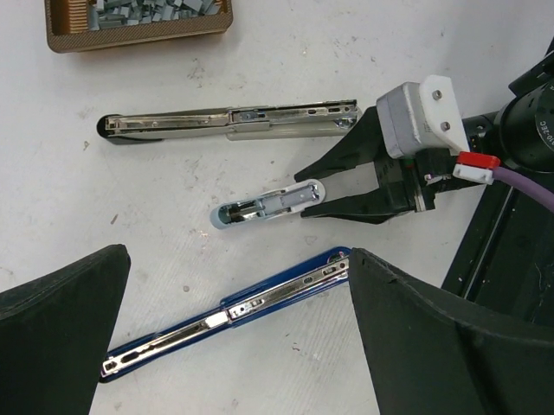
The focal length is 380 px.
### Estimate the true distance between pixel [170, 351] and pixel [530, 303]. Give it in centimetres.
37.7

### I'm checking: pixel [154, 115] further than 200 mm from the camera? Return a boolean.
true

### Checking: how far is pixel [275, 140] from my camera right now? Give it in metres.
0.425

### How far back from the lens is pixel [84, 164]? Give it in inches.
16.0

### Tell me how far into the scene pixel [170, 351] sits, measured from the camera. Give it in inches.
14.0

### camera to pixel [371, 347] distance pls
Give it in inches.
4.9

